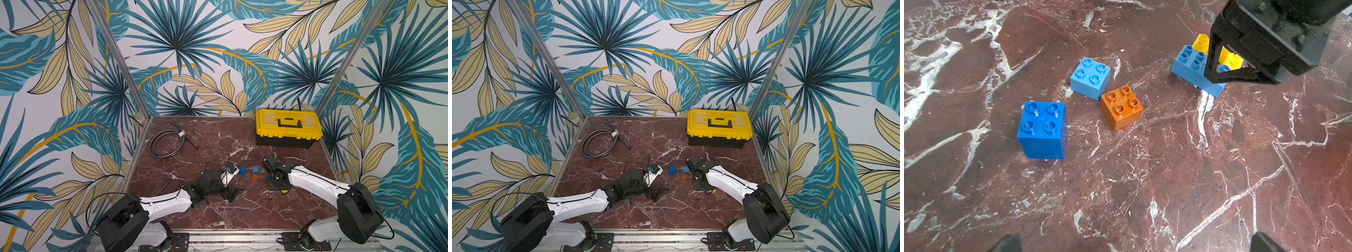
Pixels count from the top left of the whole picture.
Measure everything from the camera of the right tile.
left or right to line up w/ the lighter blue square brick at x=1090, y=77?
left
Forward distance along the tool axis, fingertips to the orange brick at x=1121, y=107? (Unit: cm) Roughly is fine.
I'd say 14cm.
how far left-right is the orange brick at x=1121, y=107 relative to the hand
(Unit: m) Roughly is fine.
I'd say 0.01m to the left.
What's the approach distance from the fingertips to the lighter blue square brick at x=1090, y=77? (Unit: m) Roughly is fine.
0.16m.
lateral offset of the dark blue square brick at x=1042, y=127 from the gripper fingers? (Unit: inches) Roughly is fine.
3in to the left, more or less.
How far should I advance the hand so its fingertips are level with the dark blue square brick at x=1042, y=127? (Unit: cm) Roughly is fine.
Roughly 10cm ahead of the tips.
